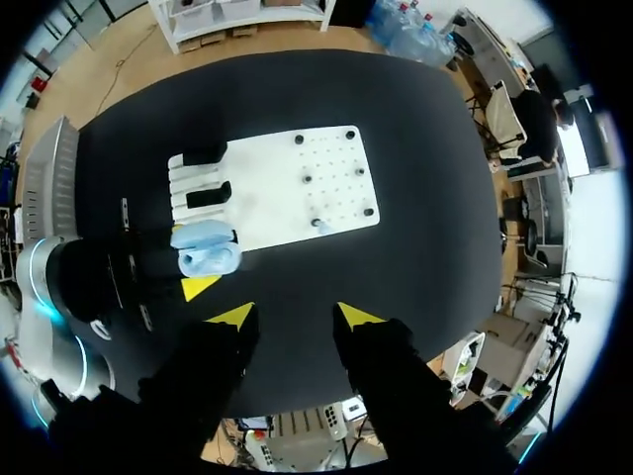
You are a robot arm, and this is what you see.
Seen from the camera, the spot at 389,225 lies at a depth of 30.7 cm.
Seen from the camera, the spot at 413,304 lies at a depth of 31.7 cm.
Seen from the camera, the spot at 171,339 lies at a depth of 25.9 cm.
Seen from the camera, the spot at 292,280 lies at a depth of 28.8 cm.
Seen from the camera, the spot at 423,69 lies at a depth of 32.6 cm.
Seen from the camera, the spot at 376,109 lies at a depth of 30.4 cm.
